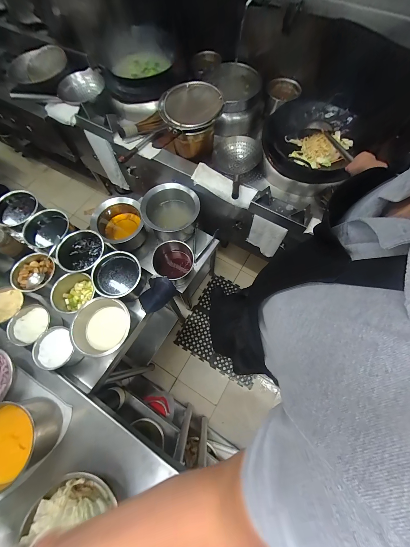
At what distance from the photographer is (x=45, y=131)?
1198mm

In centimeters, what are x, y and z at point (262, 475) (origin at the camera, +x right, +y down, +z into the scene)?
(5.0, 17.6, 18.3)

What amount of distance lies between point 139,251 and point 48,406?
74.6 centimetres

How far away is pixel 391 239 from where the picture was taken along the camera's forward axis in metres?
0.153

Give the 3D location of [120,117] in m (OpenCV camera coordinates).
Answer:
(-0.453, -0.835, 1.118)

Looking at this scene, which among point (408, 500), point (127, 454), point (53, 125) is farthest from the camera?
point (53, 125)

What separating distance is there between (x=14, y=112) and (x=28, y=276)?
1097 mm

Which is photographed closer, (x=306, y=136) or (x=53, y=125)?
(x=306, y=136)

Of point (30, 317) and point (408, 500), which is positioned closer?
point (408, 500)

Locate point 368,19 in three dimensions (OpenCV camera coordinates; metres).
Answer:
(0.575, -0.889, 0.732)

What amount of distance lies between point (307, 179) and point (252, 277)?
2.820ft

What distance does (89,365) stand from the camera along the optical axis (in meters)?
0.673

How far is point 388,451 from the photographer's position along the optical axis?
4.26 inches

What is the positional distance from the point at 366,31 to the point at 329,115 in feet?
0.808

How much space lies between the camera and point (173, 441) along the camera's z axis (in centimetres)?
84.9

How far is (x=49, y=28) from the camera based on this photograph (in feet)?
3.191

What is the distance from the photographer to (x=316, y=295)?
0.214 metres

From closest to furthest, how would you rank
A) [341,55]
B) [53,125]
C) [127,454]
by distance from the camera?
[127,454], [341,55], [53,125]

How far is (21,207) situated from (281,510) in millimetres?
1037

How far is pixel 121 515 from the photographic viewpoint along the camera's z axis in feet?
0.980

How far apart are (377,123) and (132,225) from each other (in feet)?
3.929

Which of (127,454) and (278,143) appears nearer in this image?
(127,454)

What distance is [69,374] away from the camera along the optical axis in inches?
25.28
